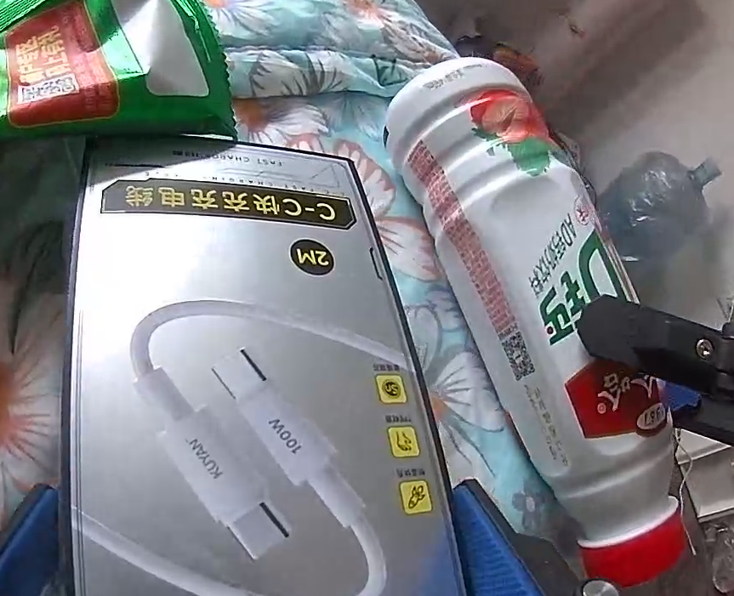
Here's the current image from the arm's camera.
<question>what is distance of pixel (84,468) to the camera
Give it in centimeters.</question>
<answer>8.1 centimeters</answer>
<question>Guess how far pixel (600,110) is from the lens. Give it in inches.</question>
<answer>57.6 inches</answer>
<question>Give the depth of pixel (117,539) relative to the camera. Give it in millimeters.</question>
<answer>77 millimeters</answer>
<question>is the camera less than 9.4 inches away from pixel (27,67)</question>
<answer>yes</answer>
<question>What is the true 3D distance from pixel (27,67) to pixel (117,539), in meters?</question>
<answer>0.123 meters</answer>
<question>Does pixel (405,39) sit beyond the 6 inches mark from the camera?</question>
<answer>yes</answer>
